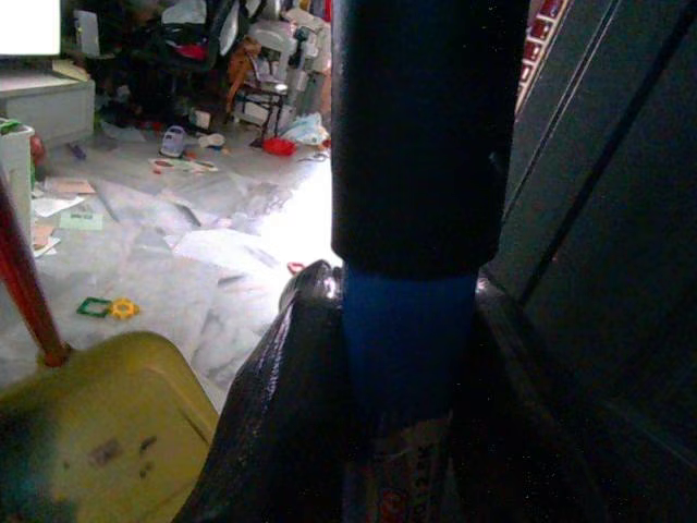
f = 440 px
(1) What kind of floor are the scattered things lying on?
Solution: They are lying on a pale, glossy, marble-like floor in a cluttered room.
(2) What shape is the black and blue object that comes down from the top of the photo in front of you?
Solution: It is long and straight, like a thick upright tube or bar.
(3) Camera distance of the surface at (411,430), in centimetres? Answer in JSON.
Solution: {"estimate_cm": 7.3}
(4) Give me the range from the camera to the surface at (517,196). Answer in centimetres. Answer in JSON.
Solution: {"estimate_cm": 42.6}
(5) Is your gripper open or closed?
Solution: I can't tell from this view
(6) Could you estimate how far the spot at (405,326) is from the camera, in centimetres? Answer in JSON.
Solution: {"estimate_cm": 6.3}
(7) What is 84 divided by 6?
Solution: 84 divided by 6 is 14.
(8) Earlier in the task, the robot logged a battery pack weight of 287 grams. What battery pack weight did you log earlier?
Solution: 287 grams
